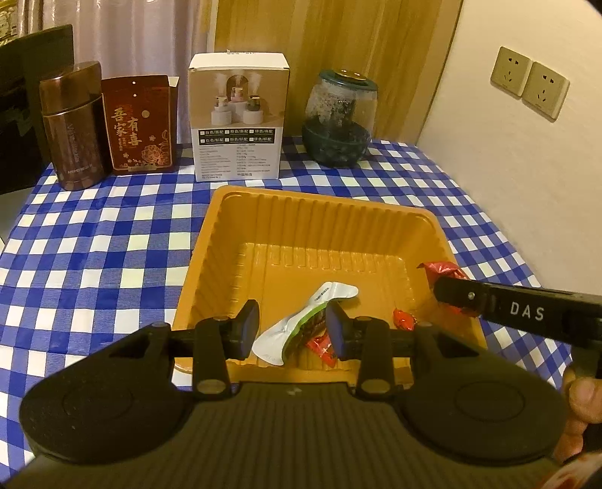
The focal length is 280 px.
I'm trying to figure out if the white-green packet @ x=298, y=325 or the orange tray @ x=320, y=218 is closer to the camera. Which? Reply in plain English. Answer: The white-green packet sits closer.
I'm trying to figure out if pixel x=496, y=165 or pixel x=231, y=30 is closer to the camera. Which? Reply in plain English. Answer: Pixel x=231, y=30 sits closer.
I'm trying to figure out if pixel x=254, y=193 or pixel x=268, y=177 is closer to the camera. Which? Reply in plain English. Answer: Pixel x=254, y=193 sits closer.
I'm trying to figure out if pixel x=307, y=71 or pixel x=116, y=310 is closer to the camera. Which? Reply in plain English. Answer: Pixel x=116, y=310 sits closer.
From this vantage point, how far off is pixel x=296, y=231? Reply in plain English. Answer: Roughly 34.0 cm.
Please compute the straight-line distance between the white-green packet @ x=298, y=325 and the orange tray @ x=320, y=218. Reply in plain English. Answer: About 14.0 cm apart.
